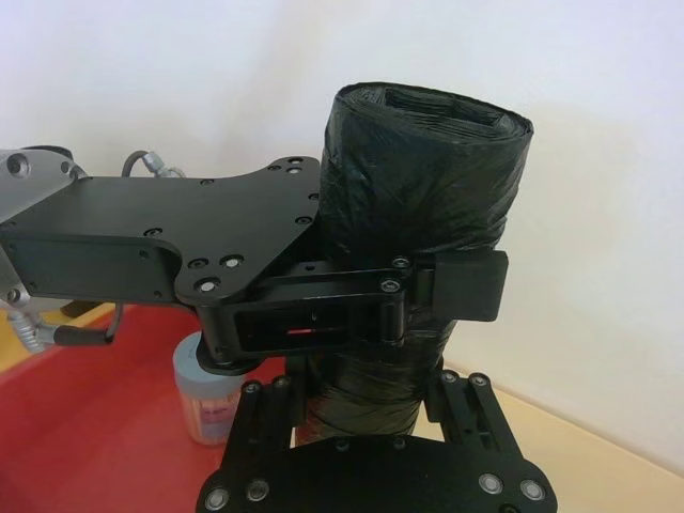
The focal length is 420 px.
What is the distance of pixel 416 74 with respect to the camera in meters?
0.24

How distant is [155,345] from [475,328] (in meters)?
0.28

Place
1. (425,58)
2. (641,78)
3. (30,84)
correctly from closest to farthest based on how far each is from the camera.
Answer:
(641,78) < (425,58) < (30,84)

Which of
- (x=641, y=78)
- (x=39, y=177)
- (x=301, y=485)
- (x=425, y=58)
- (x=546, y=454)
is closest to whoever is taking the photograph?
(x=301, y=485)

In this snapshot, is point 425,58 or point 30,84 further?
point 30,84

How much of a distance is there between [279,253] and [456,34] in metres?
0.19

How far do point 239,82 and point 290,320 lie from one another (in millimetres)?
255

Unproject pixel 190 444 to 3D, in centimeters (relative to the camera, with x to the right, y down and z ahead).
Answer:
(-11.3, 14.3, 31.9)

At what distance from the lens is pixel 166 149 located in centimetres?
37.6

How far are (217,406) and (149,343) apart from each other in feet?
0.39

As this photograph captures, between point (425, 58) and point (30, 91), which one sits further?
point (30, 91)

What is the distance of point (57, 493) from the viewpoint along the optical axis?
286 millimetres

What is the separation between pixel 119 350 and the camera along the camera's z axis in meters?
0.35

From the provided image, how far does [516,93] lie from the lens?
224mm

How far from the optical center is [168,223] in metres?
0.12

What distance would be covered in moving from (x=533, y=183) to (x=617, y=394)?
0.509 feet

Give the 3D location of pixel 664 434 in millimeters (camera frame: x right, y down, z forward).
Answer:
(211, 116, 272)

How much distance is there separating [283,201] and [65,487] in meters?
0.29

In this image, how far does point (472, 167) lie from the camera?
9.5 centimetres

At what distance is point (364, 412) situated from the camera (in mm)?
148

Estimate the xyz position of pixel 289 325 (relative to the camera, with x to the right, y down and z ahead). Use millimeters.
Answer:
(-12, 17, 101)

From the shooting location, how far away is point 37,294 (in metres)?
0.13
